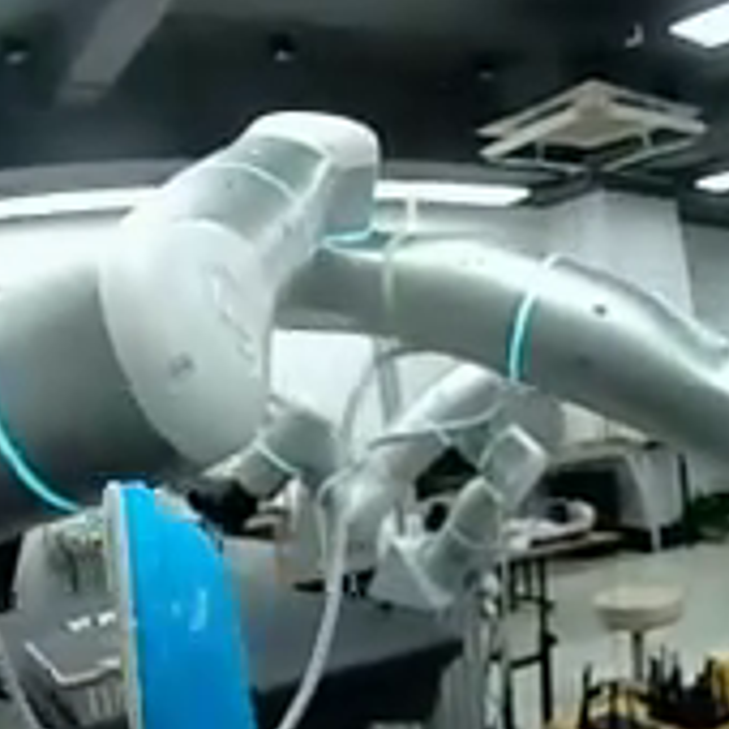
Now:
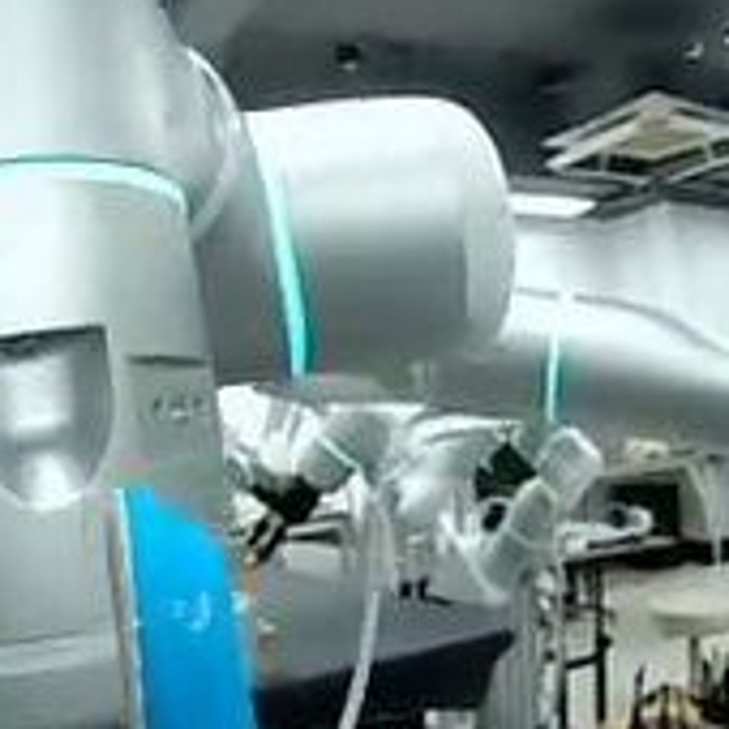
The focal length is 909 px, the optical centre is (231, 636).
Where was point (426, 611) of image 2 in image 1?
[370, 615]
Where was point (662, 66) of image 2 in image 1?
[601, 54]
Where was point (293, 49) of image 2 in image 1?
[229, 35]
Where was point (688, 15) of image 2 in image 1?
[628, 2]
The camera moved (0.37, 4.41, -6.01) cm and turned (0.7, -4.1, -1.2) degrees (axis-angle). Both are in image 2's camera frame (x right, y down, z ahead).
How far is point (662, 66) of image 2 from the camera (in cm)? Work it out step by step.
Match in image 1: (601, 54)
Lens distortion: too large to triangulate
Depth by eye ≈ 390.6 cm
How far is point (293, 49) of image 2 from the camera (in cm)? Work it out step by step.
Match in image 1: (229, 35)
Lens distortion: too large to triangulate
Depth by eye ≈ 411.5 cm
